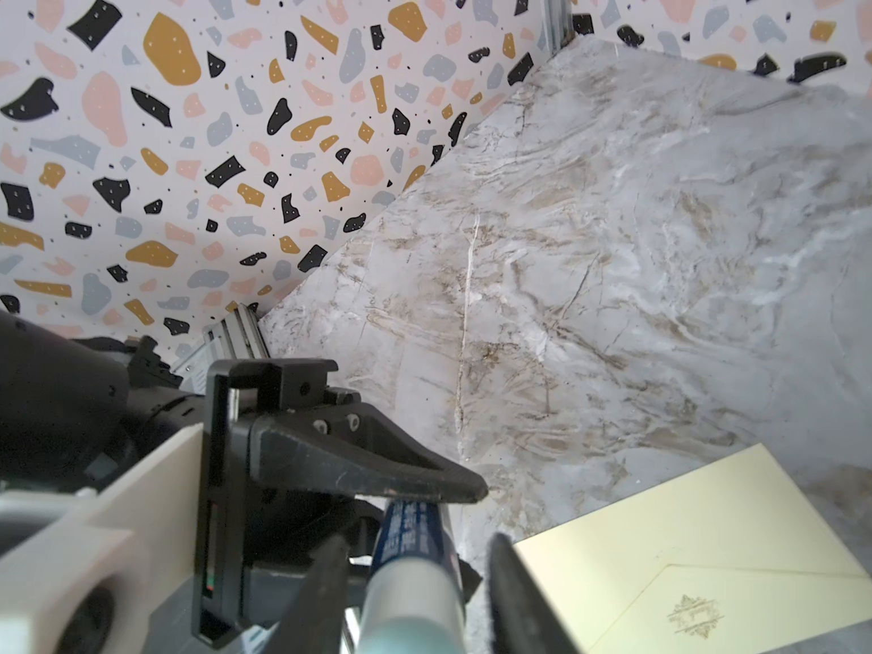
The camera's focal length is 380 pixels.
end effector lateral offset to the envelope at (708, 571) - 0.220m to the right
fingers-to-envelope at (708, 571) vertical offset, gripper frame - 0.189m down
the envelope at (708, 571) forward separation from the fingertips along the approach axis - 0.118m
